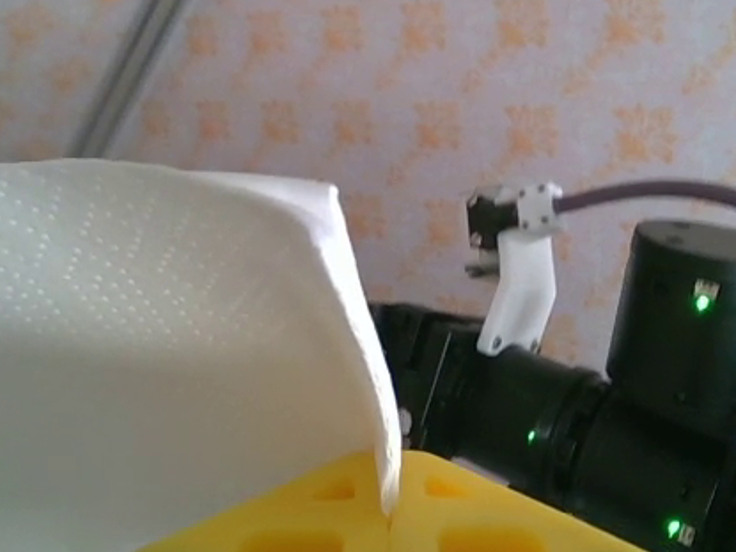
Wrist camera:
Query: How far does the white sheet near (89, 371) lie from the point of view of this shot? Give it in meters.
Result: 0.115
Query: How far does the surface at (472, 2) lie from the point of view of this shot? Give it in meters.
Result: 0.603
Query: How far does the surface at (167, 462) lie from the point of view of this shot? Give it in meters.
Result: 0.121
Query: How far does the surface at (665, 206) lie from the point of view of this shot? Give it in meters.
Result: 0.524
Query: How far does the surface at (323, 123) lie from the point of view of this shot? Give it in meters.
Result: 0.712
